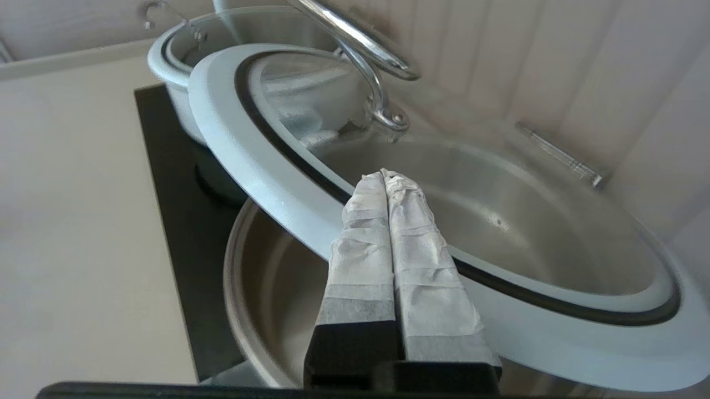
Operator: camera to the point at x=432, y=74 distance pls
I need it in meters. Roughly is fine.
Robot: About 0.57 m
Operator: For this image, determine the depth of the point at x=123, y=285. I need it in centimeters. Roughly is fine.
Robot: About 40 cm
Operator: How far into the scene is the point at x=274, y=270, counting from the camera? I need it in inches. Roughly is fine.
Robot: About 13 in
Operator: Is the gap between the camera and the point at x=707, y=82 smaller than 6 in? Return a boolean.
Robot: False
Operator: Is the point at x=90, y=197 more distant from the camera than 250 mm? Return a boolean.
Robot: True
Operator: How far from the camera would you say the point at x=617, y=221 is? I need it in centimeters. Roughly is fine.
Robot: About 32 cm
